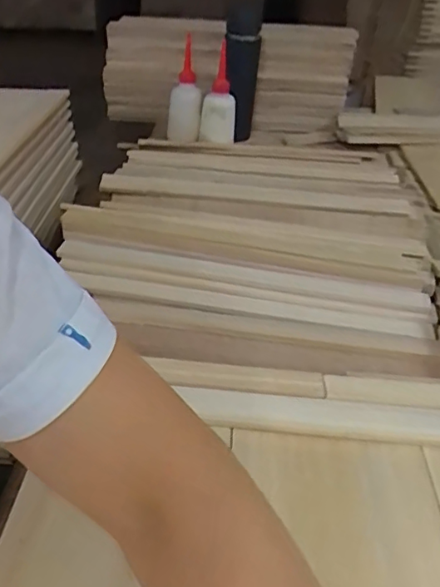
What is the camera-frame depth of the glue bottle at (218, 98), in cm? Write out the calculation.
Edges: (223, 39), (216, 144)
True size across the line of sight ~ 18.6 cm
Apparent size = sqrt((223 - 216)**2 + (144 - 39)**2) = 105 px
Focal length ~ 560 px
Distance = focal length * true size / apparent size = 560 * 18.6 / 105 = 99.2 cm
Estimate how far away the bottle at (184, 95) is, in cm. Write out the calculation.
Edges: (189, 33), (180, 144)
True size across the line of sight ~ 20.7 cm
Apparent size = sqrt((189 - 180)**2 + (144 - 33)**2) = 111 px
Distance = focal length * true size / apparent size = 560 * 20.7 / 111 = 104.4 cm
